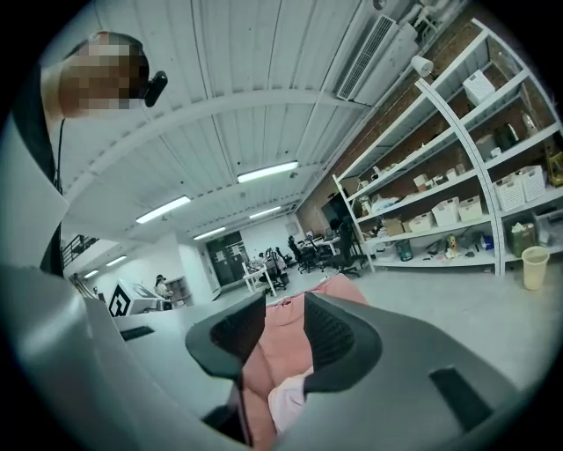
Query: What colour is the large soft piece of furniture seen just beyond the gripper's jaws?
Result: It is pink.
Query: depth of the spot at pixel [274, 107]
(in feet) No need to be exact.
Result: 6 feet
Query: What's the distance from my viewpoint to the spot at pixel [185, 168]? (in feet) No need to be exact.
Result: 7 feet
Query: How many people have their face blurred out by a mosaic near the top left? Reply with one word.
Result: One
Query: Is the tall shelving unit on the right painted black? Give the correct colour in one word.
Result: White
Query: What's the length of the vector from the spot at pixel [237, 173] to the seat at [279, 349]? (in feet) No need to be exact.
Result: 12 feet
